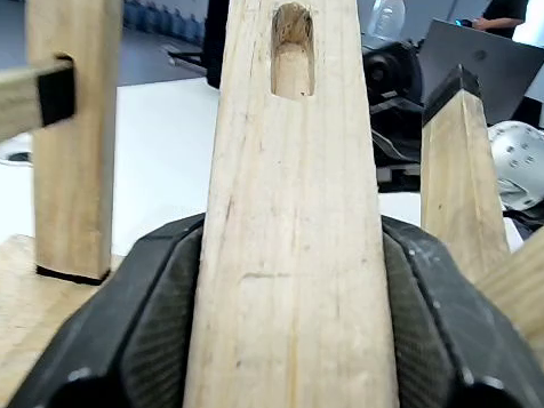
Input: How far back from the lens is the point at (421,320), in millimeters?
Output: It's 56 millimetres away.
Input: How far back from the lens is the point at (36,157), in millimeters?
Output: It's 192 millimetres away.
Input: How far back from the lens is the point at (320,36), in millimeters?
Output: It's 103 millimetres away.
